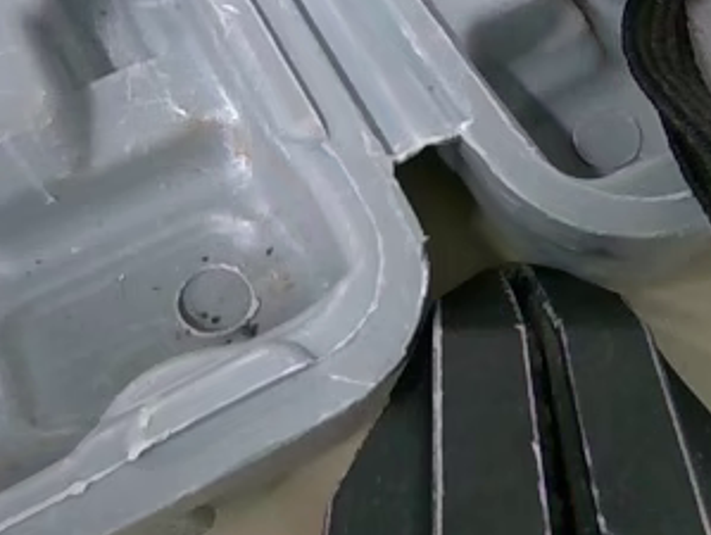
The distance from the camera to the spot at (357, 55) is 0.091 meters.
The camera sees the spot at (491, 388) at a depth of 0.076 meters.
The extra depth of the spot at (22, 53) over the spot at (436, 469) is 0.027 meters.
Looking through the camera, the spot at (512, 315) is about 0.085 meters away.
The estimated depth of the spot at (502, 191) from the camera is 0.085 meters.
